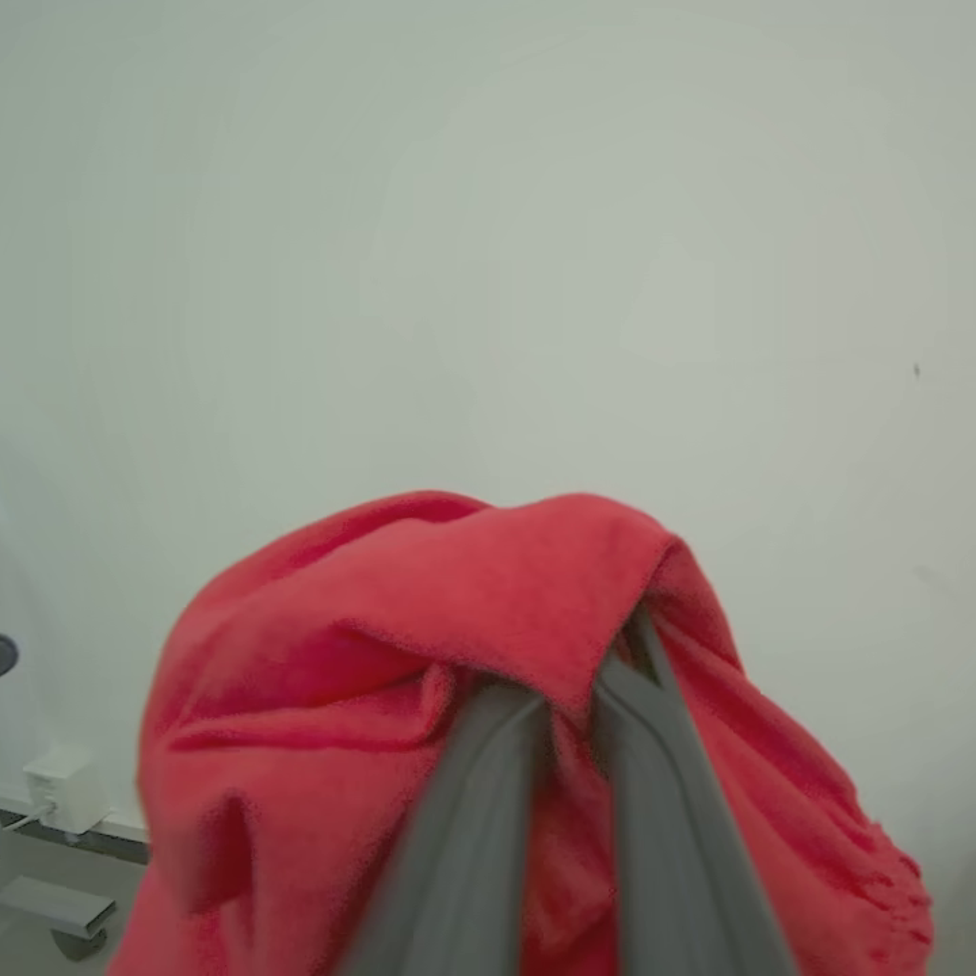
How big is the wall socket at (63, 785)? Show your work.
Actual size: about 12.3 cm
Opposite edges: (52, 748), (79, 834)
Size in the image = sqrt((79 - 52)^2 + (834 - 748)^2) = 90 px
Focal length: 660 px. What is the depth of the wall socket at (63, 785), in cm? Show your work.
Depth = focal length * actual size / size in the image = 660 * 12.3 / 90 = 90.2 cm
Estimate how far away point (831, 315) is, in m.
0.470
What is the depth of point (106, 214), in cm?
62.6
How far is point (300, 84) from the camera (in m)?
0.533
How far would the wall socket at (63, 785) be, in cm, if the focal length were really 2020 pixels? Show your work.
Depth = focal length * actual size / size in the image = 2020 * 12.3 / 90 = 276.1 cm
